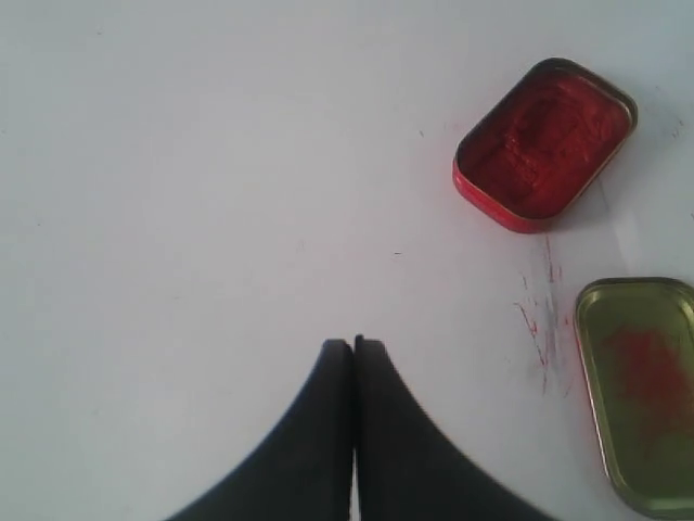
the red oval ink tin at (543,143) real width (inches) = 3.3
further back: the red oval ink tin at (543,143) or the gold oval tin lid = red oval ink tin
